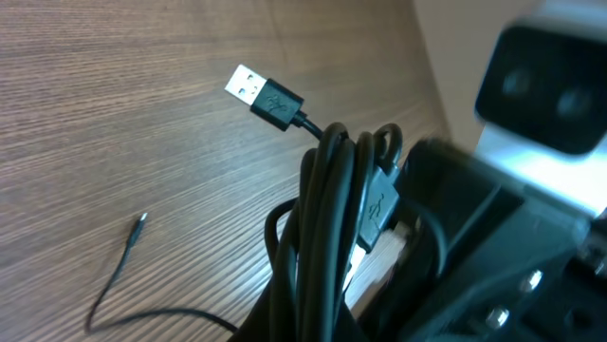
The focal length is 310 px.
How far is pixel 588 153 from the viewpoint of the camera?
104 mm

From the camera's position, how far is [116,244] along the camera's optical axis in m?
0.24

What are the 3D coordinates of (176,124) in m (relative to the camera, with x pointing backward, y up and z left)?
(-0.285, 0.044, 0.118)

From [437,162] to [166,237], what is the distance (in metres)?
0.23

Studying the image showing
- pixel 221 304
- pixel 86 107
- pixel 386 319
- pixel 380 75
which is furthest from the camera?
pixel 380 75

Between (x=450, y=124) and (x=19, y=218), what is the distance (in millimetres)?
782

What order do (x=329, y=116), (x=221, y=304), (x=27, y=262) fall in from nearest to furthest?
(x=27, y=262), (x=221, y=304), (x=329, y=116)

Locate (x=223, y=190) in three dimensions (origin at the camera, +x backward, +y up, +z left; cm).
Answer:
(-31.0, -1.9, 8.1)

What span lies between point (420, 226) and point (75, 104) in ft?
0.85

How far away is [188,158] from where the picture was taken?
0.29 m

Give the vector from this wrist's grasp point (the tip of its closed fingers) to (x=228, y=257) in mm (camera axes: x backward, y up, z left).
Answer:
(-209, -51, 74)

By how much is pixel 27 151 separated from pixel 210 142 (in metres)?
0.14

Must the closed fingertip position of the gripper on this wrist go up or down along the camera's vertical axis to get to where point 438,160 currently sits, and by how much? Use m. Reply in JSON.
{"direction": "up", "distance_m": 0.039}

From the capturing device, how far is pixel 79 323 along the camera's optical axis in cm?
21.8

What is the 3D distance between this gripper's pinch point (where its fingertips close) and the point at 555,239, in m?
0.08

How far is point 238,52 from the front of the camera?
0.34m

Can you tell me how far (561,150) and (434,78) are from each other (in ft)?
2.25

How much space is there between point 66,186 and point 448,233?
253 millimetres

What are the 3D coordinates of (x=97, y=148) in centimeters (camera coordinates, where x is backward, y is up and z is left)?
(-23.9, 1.8, 16.2)

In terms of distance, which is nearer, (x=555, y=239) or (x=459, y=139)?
(x=555, y=239)

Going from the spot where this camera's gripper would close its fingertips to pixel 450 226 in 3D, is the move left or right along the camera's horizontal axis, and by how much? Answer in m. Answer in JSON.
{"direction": "right", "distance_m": 0.053}

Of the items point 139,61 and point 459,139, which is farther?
point 459,139

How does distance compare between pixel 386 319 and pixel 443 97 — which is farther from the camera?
pixel 443 97

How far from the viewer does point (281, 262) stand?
0.08 m

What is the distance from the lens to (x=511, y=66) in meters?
0.11

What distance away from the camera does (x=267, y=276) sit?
33.3 cm

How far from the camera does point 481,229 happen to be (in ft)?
0.34
